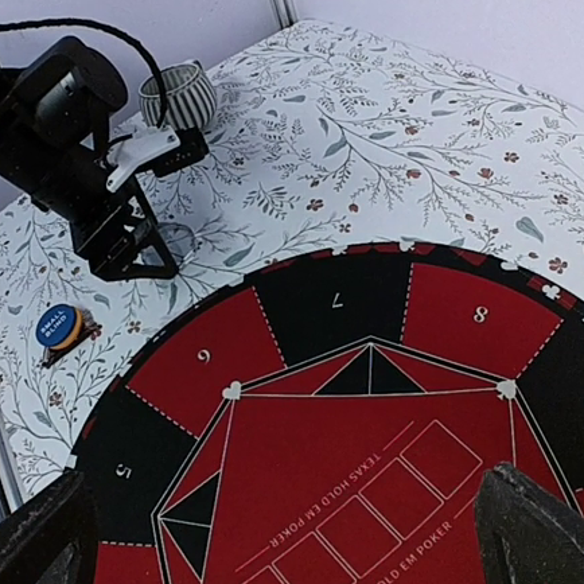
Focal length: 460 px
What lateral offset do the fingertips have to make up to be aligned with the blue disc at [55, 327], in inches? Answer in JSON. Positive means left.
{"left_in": 8.7}
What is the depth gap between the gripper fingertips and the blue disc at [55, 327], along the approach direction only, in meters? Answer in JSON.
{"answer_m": 0.284}
